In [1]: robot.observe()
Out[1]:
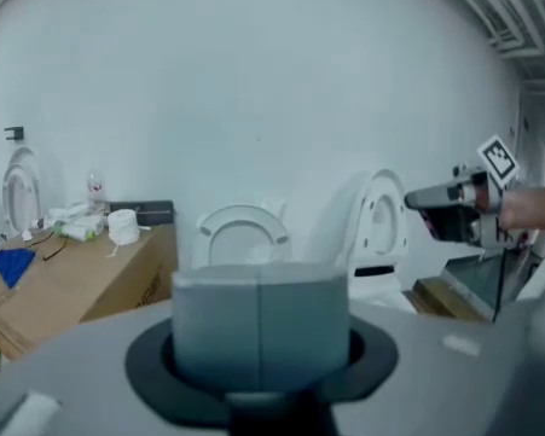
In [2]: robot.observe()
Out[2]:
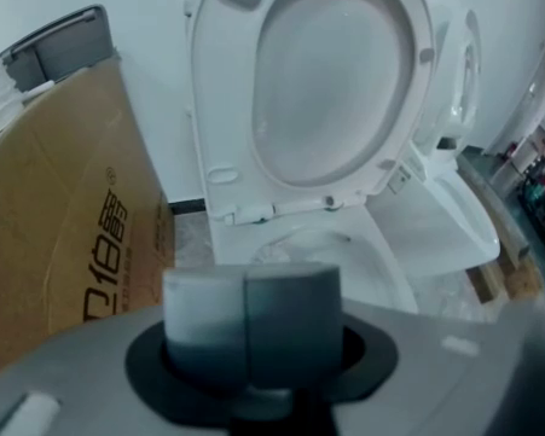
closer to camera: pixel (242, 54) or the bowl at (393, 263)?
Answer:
Pixel (242, 54).
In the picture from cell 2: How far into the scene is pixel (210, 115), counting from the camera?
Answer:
~164 mm.
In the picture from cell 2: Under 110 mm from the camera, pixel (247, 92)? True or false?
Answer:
False.
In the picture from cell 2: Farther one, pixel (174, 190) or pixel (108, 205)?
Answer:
Pixel (174, 190).
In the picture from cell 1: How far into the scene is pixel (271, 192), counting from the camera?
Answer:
~914 mm.
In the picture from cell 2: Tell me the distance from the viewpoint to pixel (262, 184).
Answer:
~270 mm.
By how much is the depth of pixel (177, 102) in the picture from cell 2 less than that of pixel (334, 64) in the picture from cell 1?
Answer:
330 mm.
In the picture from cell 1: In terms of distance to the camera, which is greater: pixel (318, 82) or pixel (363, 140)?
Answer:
Pixel (363, 140).
